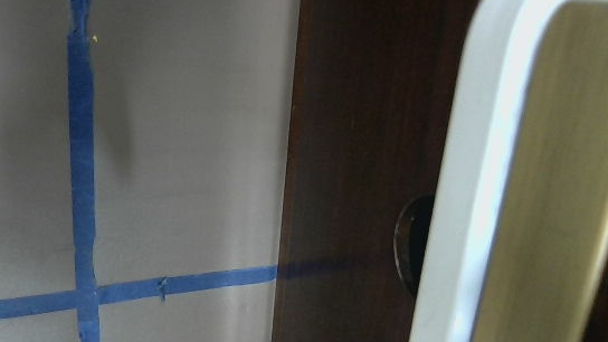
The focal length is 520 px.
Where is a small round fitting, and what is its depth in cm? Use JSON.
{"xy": [408, 258], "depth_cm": 18.4}
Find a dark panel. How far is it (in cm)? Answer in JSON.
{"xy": [361, 154], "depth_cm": 20.7}
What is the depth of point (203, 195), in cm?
26.2
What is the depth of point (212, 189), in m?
0.26
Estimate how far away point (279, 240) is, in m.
0.29
